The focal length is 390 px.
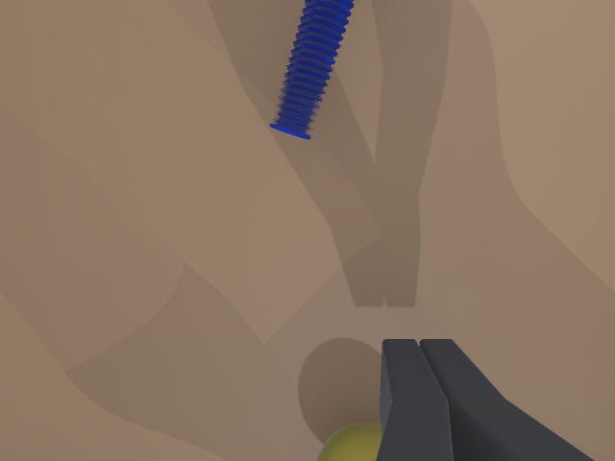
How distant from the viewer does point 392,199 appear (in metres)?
0.099

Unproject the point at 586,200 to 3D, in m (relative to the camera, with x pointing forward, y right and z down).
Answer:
(0.098, 0.071, -0.008)

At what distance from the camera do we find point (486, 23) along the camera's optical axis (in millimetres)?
88

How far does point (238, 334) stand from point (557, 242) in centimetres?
8.9

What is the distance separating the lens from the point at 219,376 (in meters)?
0.114

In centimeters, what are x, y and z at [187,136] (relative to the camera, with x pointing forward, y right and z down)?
(9.6, -3.0, -2.3)

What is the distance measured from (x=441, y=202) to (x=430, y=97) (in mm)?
26

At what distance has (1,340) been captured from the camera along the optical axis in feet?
0.367

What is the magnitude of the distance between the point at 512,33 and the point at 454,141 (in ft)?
0.087

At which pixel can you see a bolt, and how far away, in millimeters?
(311, 63), 78 millimeters

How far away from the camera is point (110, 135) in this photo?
96 millimetres

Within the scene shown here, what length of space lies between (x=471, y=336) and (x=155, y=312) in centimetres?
8.9

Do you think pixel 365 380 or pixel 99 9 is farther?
pixel 365 380

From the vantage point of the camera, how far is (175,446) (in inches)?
4.74

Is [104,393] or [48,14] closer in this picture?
[48,14]

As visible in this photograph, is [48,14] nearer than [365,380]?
Yes

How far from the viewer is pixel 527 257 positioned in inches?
4.04

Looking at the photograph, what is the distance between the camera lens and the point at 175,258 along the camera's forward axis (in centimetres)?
10.4
